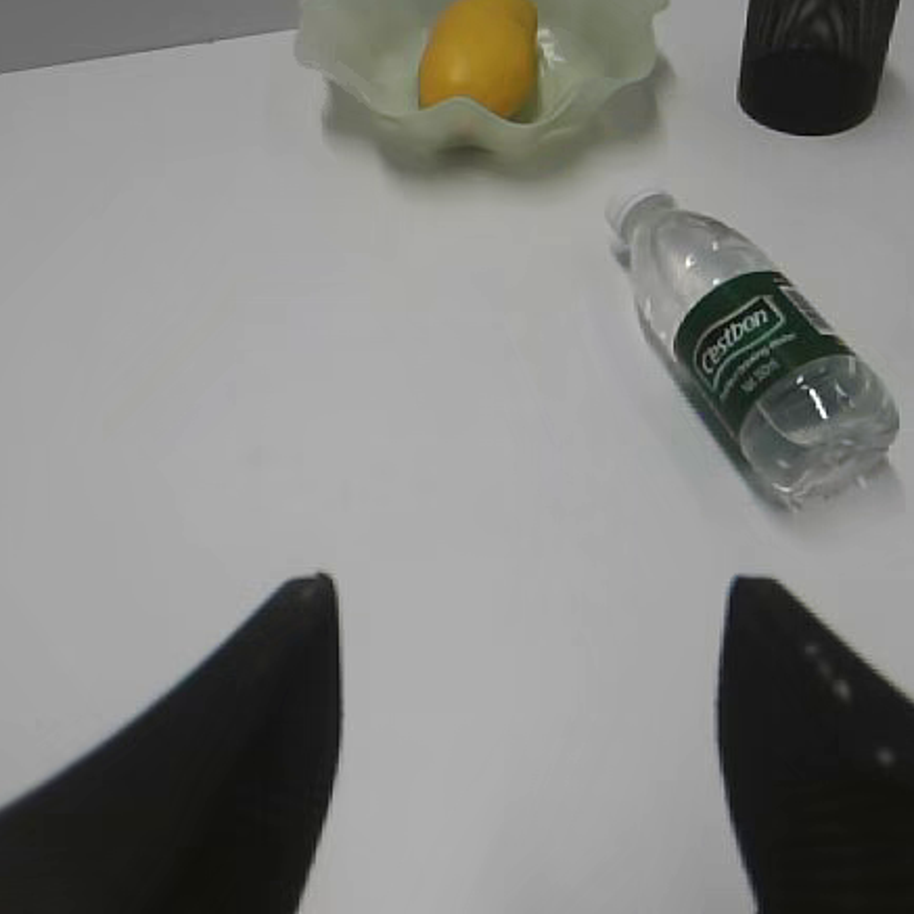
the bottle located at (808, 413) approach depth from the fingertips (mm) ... 263
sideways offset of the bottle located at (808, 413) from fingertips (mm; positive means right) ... +112
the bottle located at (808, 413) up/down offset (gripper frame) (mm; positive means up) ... -81
